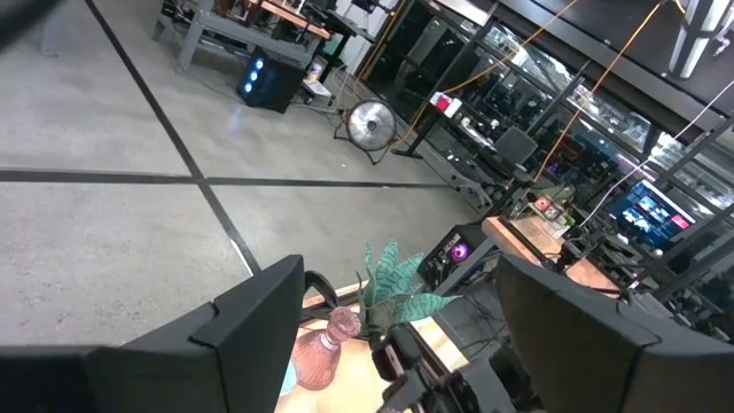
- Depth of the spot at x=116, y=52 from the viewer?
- 2.83 m
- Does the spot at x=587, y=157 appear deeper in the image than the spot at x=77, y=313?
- Yep
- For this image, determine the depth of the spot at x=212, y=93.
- 3.19 m
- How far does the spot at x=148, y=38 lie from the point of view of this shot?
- 3.31 m
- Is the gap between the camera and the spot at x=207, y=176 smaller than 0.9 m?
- Nope
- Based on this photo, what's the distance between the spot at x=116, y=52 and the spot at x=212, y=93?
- 0.73 m
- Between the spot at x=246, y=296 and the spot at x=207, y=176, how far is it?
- 2.39 m
